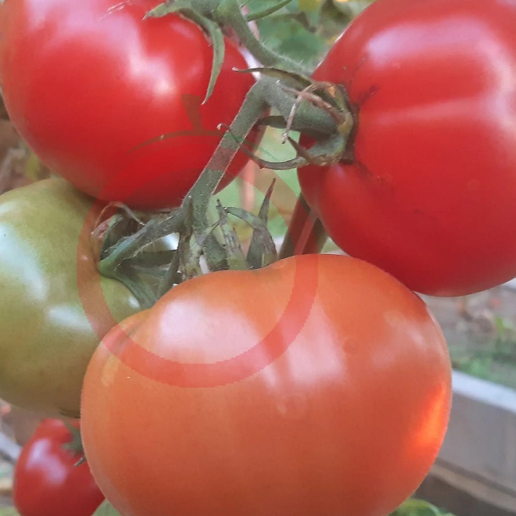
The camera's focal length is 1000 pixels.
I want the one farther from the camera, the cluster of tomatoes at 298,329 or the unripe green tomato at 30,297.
unripe green tomato
